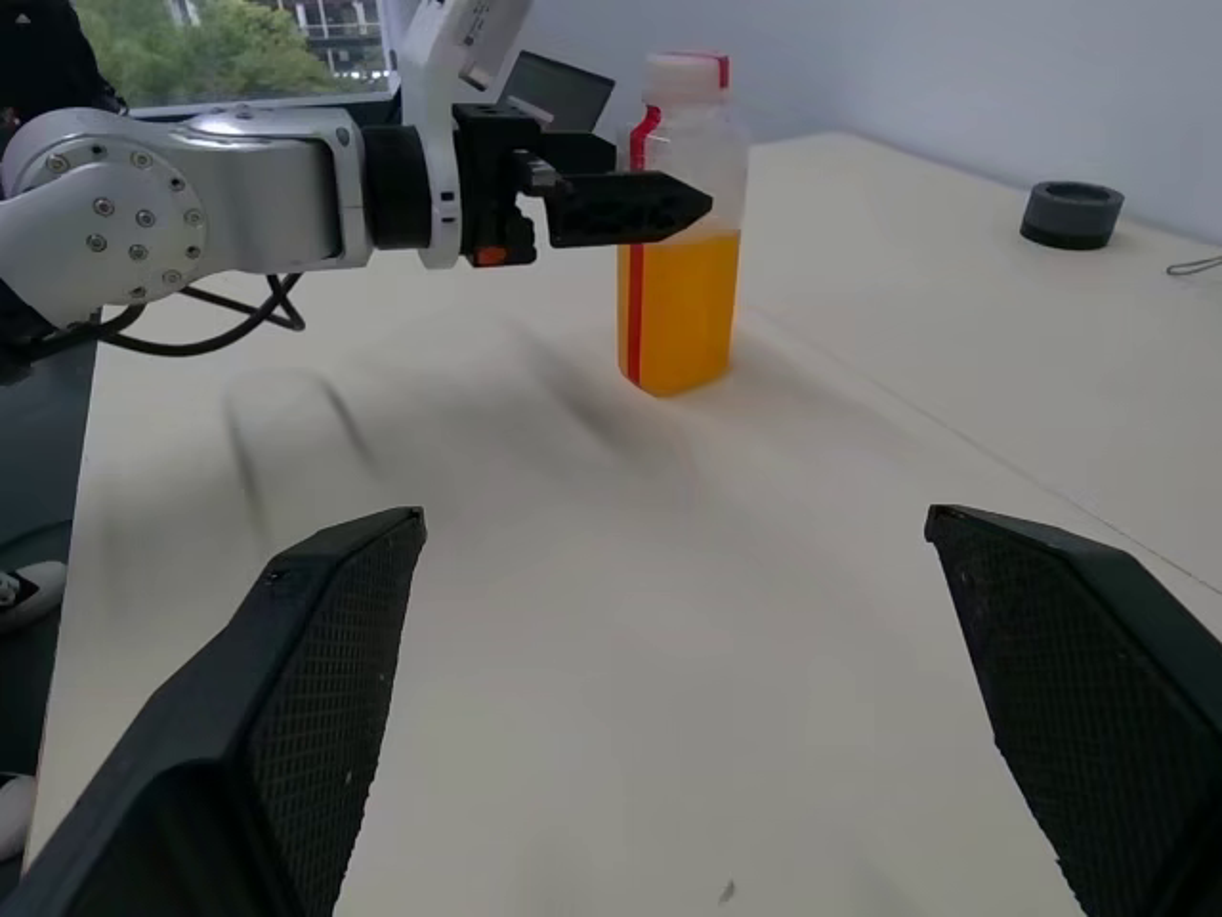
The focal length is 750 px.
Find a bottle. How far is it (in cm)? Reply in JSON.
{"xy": [676, 281], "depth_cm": 37.7}
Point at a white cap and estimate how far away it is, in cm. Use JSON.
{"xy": [680, 75], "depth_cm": 33.3}
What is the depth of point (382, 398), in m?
0.404
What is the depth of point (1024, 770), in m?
0.081
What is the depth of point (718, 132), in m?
0.350
